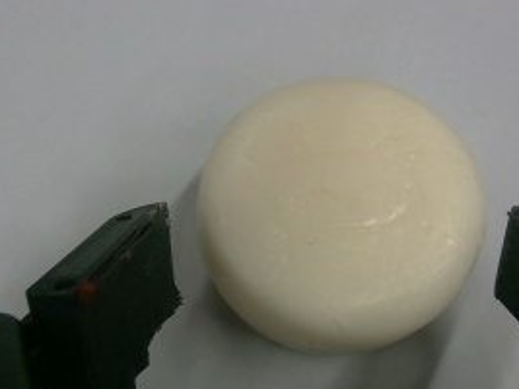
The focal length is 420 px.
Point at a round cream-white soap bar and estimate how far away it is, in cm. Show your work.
Position in the image: (341, 195)
Opposite edges: (199, 214), (483, 214)
Span in pixels = 483 - 199 = 284 px
Real span ≈ 6.4 cm
Distance from the camera = focal length * real span / span in pixels = 420 * 6.4 / 284 = 9.5 cm
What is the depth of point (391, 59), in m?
0.150
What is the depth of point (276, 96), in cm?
10.4
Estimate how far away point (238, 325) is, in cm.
11.4
